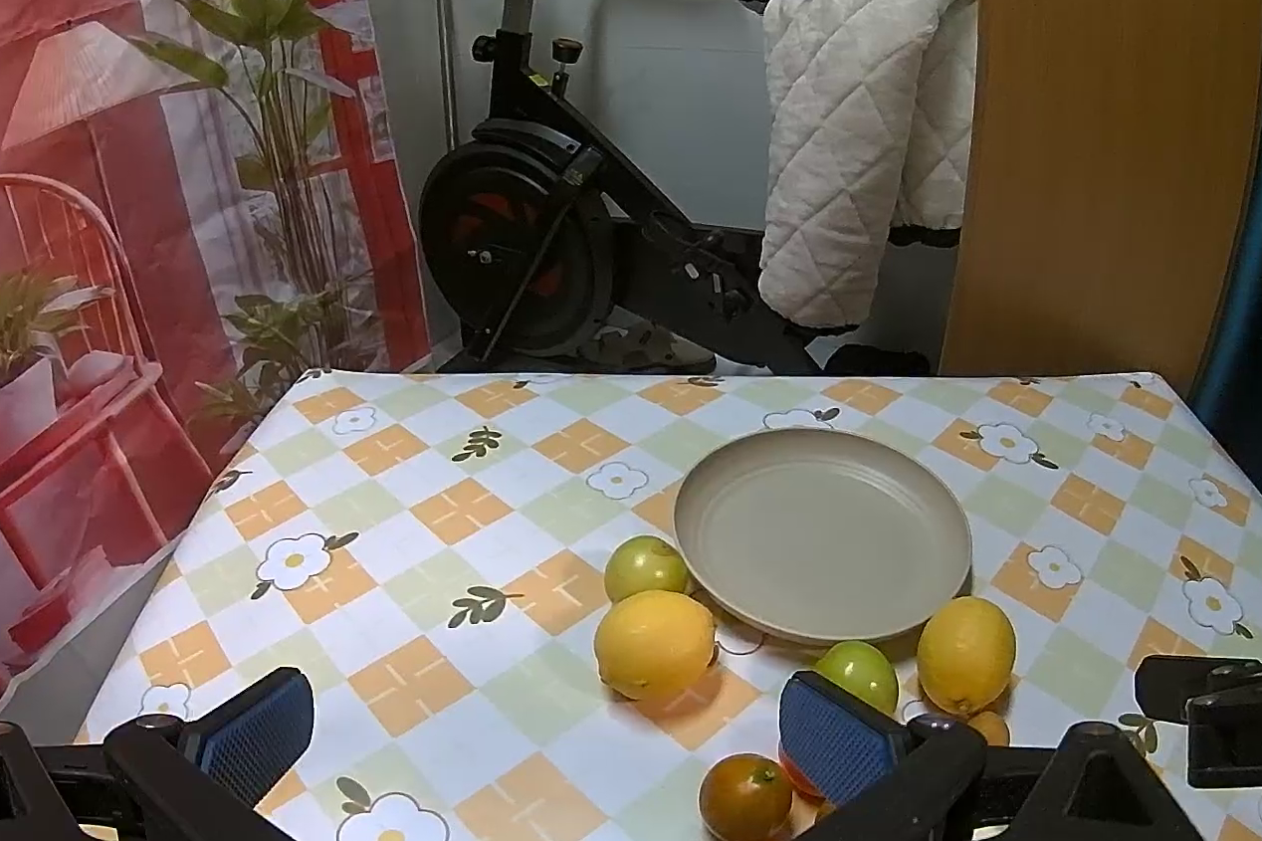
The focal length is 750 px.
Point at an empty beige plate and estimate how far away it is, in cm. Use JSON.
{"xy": [823, 526], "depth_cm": 47.3}
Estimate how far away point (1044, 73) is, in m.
0.510
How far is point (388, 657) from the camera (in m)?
0.437
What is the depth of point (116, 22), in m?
0.664
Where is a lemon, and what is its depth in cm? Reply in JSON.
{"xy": [653, 643], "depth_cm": 36.8}
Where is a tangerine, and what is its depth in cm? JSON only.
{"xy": [746, 800], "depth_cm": 30.1}
